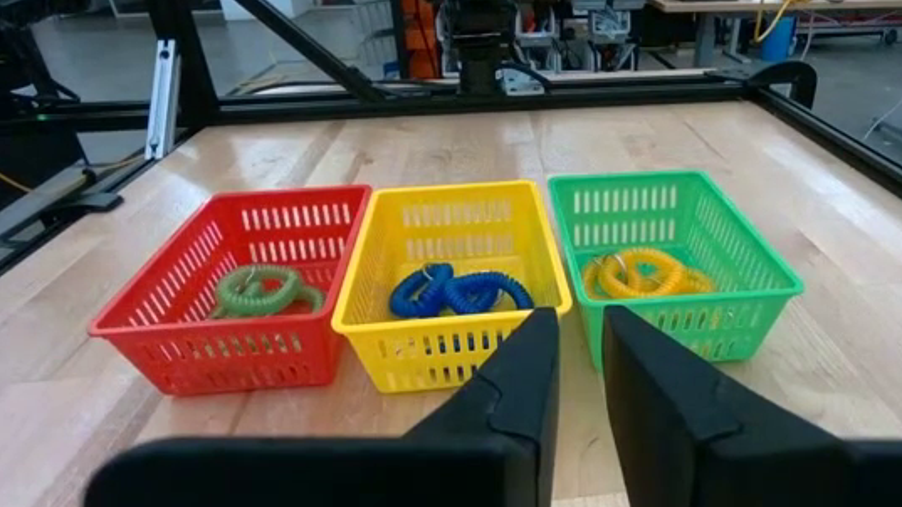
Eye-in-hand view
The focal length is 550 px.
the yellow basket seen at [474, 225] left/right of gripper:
left
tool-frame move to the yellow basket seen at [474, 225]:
left 4.7 cm, then down 7.1 cm, then forward 26.2 cm
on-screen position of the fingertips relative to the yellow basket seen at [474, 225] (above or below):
below
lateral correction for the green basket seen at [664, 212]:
right
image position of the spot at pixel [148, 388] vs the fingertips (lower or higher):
lower
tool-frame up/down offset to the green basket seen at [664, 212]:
down 6.5 cm
